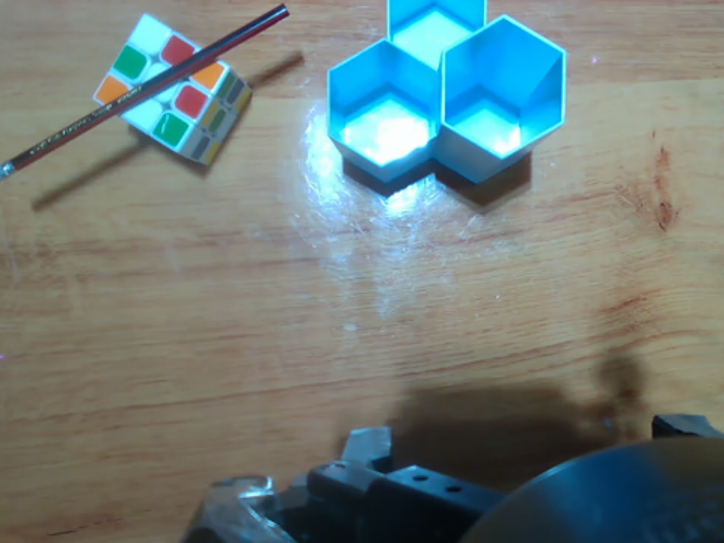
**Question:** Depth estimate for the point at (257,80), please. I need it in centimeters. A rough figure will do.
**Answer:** It's 43 centimeters away.

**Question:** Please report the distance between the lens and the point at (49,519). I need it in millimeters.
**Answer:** The camera is 443 millimeters from the point at (49,519).

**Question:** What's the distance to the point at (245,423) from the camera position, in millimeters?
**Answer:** I'd estimate 434 millimeters.

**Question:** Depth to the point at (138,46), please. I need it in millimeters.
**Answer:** 375 millimeters or so.

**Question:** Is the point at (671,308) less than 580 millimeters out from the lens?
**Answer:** Yes.

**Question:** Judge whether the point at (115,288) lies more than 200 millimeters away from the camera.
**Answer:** Yes.

